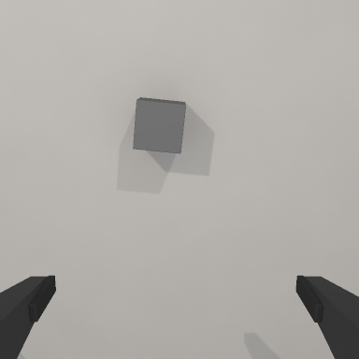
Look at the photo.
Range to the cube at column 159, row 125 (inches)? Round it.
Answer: 9 inches
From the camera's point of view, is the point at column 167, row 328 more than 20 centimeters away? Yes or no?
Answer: yes
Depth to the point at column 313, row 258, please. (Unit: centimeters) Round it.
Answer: 29 centimeters
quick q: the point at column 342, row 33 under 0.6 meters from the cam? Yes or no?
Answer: yes
